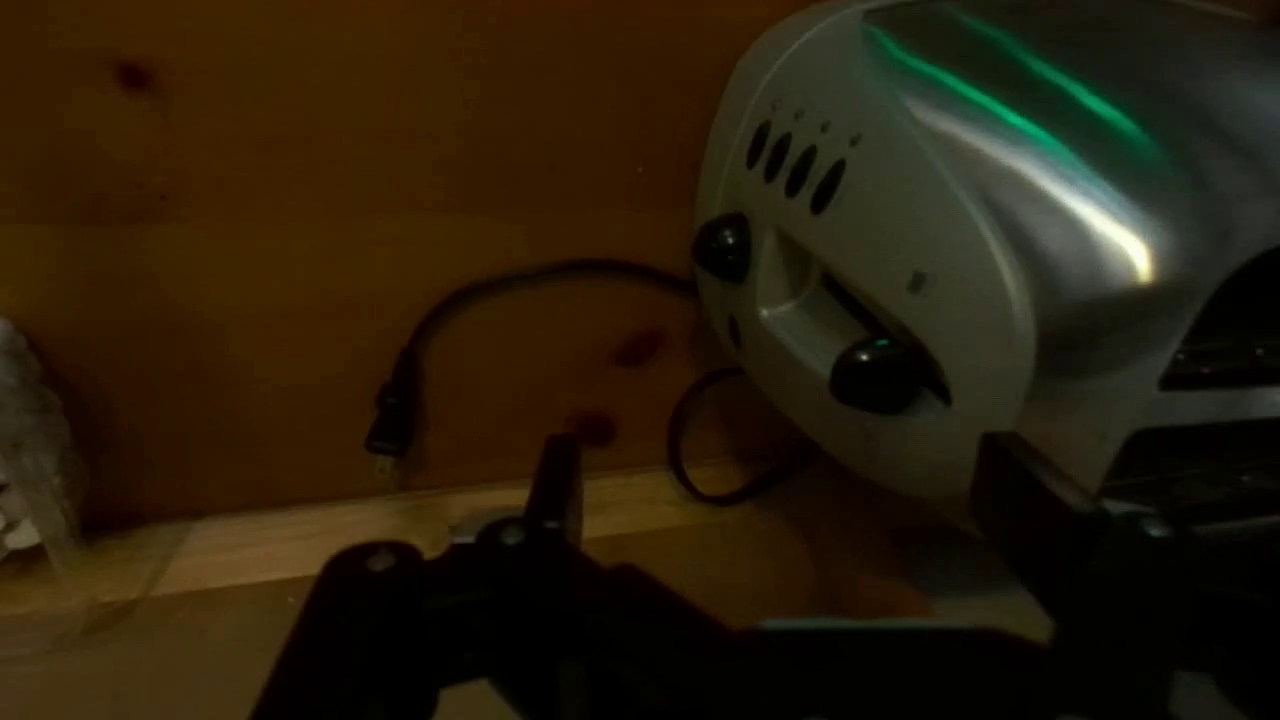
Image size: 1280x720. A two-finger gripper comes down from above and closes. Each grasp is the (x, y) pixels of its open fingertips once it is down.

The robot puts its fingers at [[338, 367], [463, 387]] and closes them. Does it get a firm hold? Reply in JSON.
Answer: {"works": false, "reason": "slips"}

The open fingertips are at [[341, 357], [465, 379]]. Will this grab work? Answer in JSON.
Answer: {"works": false, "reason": "slips"}

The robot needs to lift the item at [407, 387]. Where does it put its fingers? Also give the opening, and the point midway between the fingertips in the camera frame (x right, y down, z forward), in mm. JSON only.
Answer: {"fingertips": [[346, 401], [439, 410]], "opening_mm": 42, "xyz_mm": [-117, 20, 345]}

